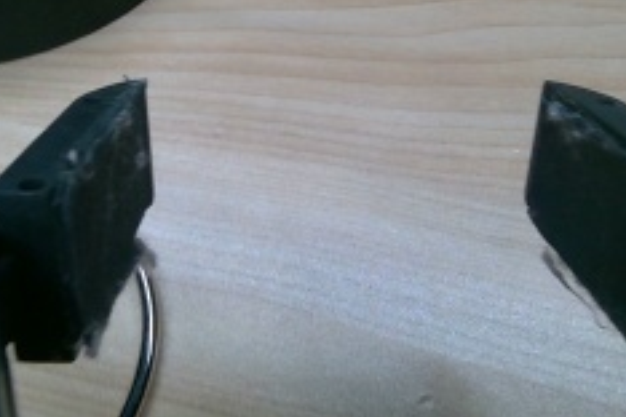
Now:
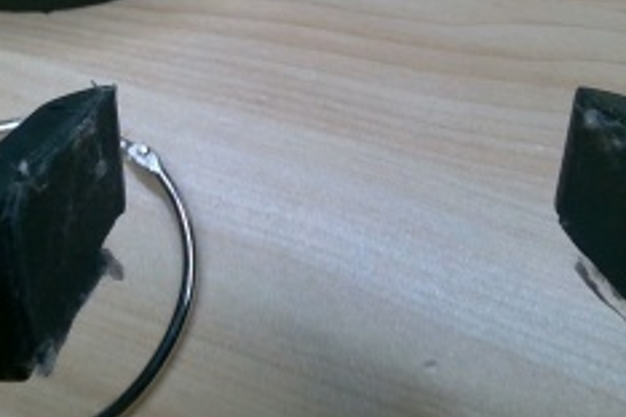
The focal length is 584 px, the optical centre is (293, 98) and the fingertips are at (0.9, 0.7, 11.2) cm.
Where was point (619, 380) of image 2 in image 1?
out of view
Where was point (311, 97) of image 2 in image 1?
[271, 124]
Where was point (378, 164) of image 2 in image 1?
[348, 186]
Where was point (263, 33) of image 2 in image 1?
[216, 64]
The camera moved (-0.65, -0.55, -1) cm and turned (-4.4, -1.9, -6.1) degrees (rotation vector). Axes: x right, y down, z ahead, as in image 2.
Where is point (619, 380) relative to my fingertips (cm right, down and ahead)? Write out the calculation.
Same point in image 1: out of view, so can't triangulate
Depth: about 13.0 cm
Right of the camera = (x - centre x) * depth / focal length = (619 - 293) * 13.0 / 584 = 7.3 cm
Down from the camera = (y - centre y) * depth / focal length = (380 - 98) * 13.0 / 584 = 6.3 cm
From the fingertips = (right, down, depth) - fingertips = (7.3, 6.3, 13.0) - (0.9, 0.7, 11.2) = (6.4, 5.6, 1.8) cm
Between the fingers? no
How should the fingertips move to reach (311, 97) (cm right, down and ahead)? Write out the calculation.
Same point in image 1: (271, 124)
Lens distortion: small
Corrected for the turn = (271, 124) rotated by (4.4, 1.9, 6.1) degrees = (290, 78)
Disparity in x = 290 - 311 = -21 px
Pixels from centre = 290 - 293 = -3 px
Depth = (focal length * move right - pixels from centre * move ahead) / disparity = (584 * (-0.65) - (-3) * (-1)) / (-21) = (-379.6 - 3) / (-21) = -382.6 / (-21) = 18.2 cm
Right of the camera = (x - centre x) * depth / focal length = (311 - 293) * 18.2 / 584 = 0.6 cm
Down from the camera = (y - centre y) * depth / focal length = (97 - 98) * 18.2 / 584 = 0.0 cm
From the fingertips = (right, down, depth) - fingertips = (0.6, 0.0, 18.2) - (0.9, 0.7, 11.2) = (-0.3, -0.7, 7.0) cm
Between the fingers? no
